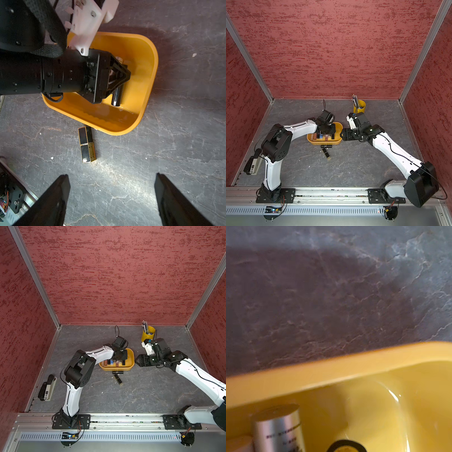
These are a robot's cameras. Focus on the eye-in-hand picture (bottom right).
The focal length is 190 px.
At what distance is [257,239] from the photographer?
0.11 metres

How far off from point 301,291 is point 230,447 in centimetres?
8.2

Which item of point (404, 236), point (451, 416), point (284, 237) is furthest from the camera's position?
point (404, 236)

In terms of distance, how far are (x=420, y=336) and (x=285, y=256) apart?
100mm

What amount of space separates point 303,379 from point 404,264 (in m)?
0.12

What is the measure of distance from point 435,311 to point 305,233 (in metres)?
0.10

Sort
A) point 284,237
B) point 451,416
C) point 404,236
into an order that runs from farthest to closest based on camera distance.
point 404,236 > point 284,237 > point 451,416

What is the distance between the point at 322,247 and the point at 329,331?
0.05m

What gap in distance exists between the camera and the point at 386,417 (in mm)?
120

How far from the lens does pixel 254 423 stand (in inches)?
3.34

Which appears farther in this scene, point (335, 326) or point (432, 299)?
point (432, 299)

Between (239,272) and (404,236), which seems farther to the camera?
(404,236)

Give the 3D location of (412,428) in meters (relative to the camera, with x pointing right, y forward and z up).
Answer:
(0.051, 0.122, -0.057)

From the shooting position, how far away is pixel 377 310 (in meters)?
0.13

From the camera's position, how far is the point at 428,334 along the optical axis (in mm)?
138

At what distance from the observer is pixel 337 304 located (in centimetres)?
11.8

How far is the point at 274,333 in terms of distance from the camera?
10.6cm

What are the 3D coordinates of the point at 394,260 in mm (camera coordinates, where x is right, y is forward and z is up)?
(37, 132, 49)

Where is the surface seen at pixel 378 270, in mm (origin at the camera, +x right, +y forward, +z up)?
(26, 128, 41)

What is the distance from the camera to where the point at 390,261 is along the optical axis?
0.13 metres

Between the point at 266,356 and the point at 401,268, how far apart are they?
4.05 inches

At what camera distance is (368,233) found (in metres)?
0.13

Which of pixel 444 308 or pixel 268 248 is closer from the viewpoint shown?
pixel 268 248
